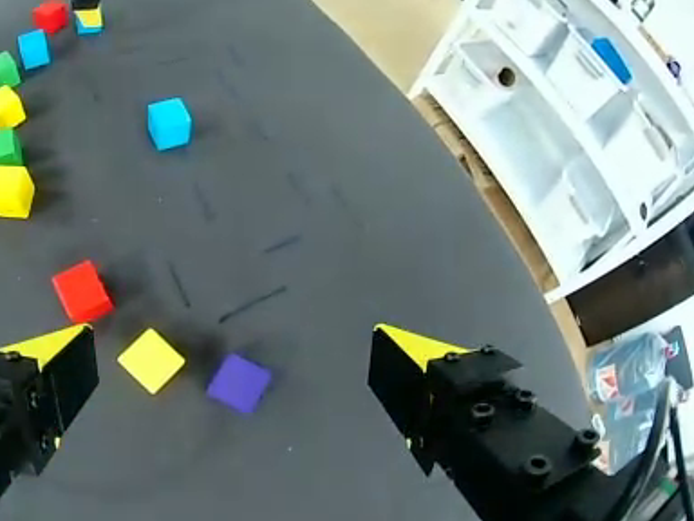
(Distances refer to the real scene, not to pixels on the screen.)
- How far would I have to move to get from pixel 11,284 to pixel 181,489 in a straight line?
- 190 millimeters
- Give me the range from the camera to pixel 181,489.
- 206 millimeters
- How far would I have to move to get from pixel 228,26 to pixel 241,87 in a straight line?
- 118 millimeters
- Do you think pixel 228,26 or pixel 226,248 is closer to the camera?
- pixel 226,248
